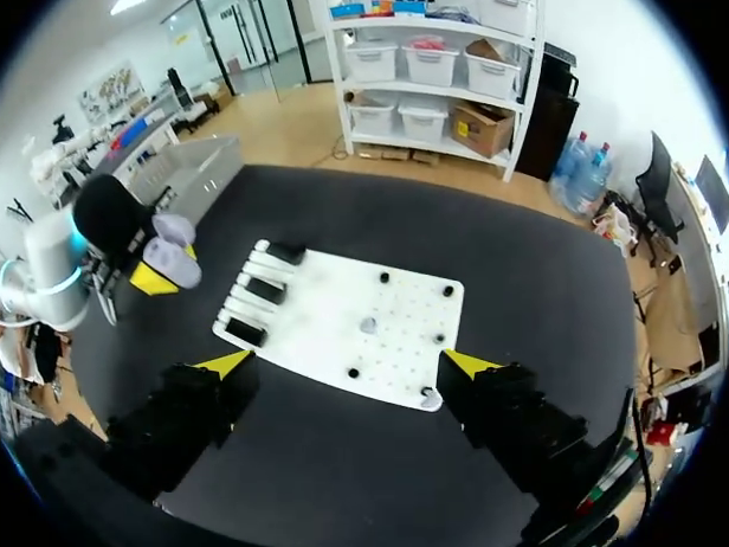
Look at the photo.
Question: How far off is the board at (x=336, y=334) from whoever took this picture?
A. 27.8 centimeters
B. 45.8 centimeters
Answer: A. 27.8 centimeters

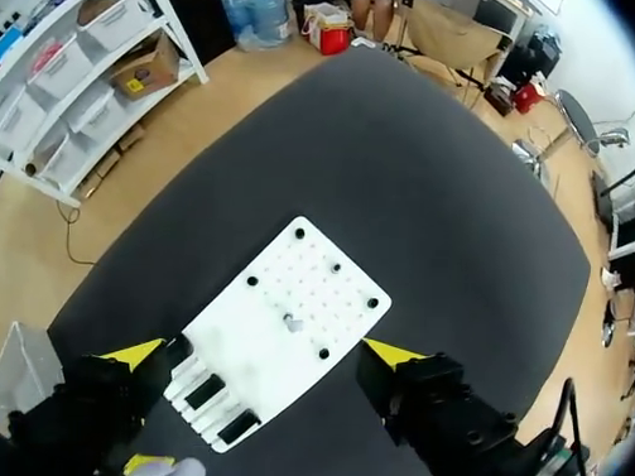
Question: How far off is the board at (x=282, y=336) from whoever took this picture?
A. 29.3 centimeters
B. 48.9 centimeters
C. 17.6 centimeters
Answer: A. 29.3 centimeters

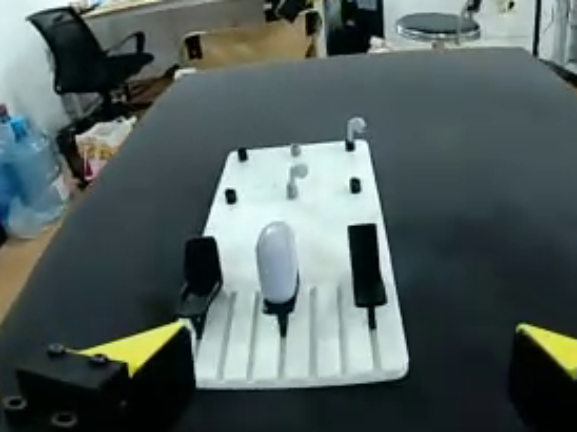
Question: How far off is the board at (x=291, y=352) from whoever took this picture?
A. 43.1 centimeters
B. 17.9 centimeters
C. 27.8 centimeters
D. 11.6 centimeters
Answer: C. 27.8 centimeters

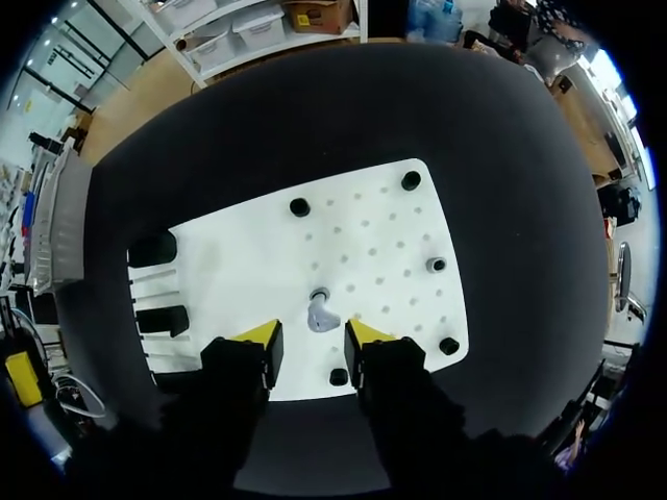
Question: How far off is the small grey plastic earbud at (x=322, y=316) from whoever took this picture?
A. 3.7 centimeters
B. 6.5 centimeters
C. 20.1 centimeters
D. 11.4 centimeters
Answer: D. 11.4 centimeters

